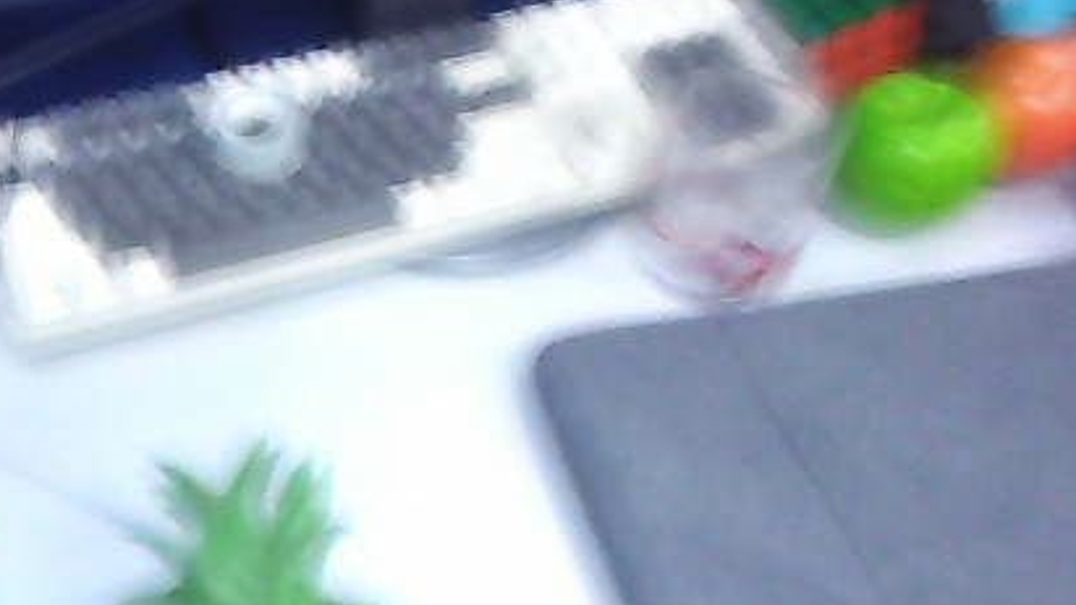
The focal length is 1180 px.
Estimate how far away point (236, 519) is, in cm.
42.0
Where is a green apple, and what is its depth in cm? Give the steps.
Position in the image: (922, 150)
Opposite edges: (911, 224), (931, 73)
Span in the image = √((931 - 911)² + (224 - 73)²) = 152 px
Physical span ≈ 7.5 cm
Distance = focal length · physical span / span in the image = 1180 · 7.5 / 152 = 58.2 cm
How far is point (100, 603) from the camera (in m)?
0.48
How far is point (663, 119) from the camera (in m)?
0.61
